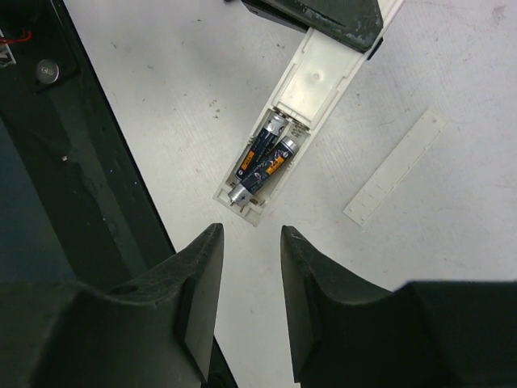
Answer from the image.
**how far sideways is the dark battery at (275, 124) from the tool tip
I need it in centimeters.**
1.2 centimetres right.

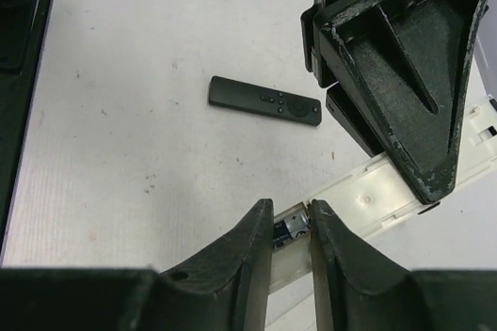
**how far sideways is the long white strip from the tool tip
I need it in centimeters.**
3.3 centimetres right.

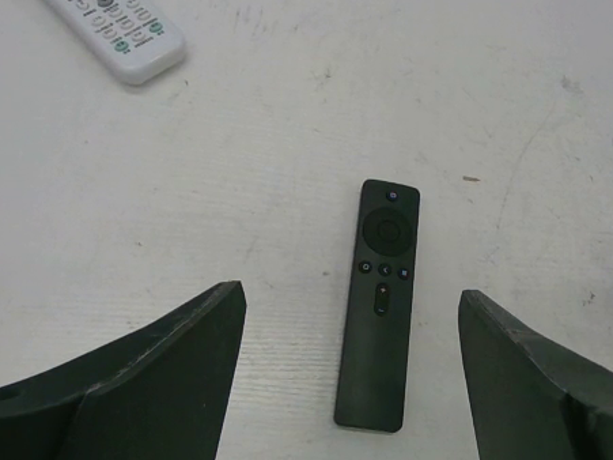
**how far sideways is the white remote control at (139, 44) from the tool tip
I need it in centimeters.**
14.0 centimetres left.

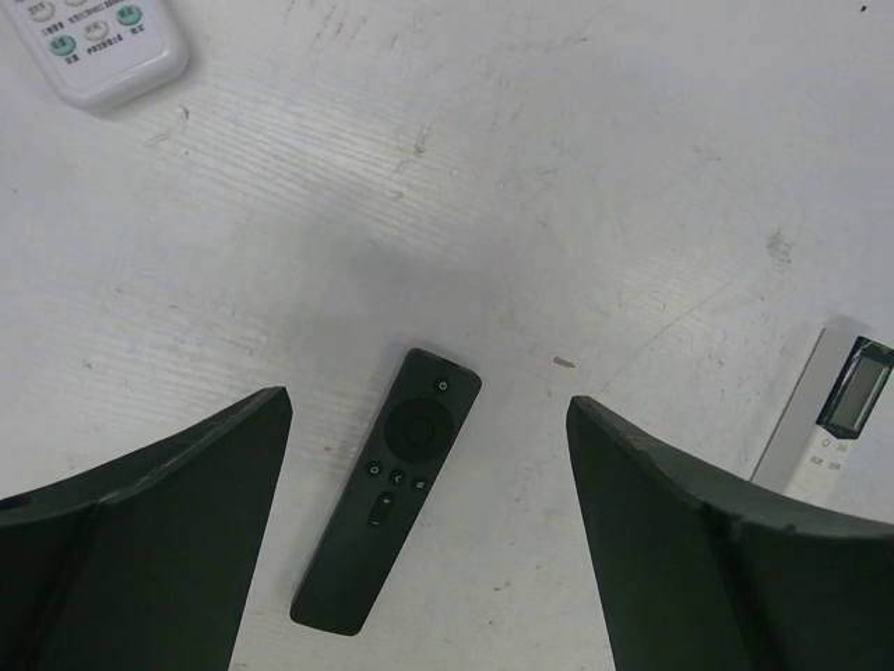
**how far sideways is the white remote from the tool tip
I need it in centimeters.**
11.8 centimetres left.

